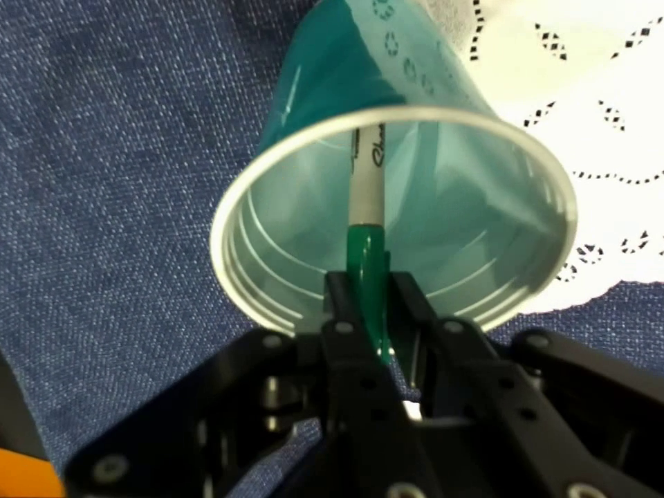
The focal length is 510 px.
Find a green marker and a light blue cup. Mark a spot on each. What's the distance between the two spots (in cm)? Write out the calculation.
Green marker: pixel (364, 265), depth ≈ 15.9 cm
Light blue cup: pixel (478, 189), depth ≈ 17.5 cm
Gap in the image plane ≈ 4.9 cm
Depth gap = 17.5 - 15.9 = 1.6 cm
Straight-line distance = √(gap in the image plane² + depth gap²) = √(4.9² + 1.6²) = 5.2 cm
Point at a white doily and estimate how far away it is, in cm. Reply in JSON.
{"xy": [592, 68], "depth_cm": 21.9}
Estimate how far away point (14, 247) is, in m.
0.314
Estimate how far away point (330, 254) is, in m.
0.202
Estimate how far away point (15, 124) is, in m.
0.267
